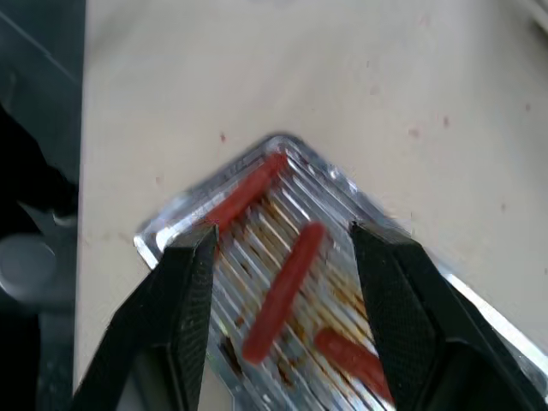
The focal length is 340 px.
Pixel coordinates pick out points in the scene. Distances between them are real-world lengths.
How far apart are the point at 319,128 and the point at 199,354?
221 millimetres

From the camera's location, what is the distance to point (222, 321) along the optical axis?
200mm

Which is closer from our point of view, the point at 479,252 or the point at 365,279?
the point at 365,279

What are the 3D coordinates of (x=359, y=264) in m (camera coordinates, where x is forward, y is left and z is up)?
(0.099, -0.027, -0.018)

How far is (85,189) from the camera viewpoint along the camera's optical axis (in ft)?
0.873

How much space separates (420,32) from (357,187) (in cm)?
18.0

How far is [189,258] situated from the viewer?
73mm

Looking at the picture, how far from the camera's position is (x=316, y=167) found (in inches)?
9.43

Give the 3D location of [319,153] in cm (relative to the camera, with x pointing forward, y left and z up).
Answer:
(25.0, -3.8, 3.7)

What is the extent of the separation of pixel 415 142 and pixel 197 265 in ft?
0.747

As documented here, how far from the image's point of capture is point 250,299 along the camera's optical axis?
0.204 m

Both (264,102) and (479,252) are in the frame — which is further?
(264,102)

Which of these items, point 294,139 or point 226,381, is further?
point 294,139

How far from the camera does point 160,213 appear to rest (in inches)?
9.32

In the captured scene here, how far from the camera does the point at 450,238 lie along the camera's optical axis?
215 millimetres

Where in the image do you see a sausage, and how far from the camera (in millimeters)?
(281, 296), 195 millimeters

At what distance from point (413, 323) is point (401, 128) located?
0.227 metres

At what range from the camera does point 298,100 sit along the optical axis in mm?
284
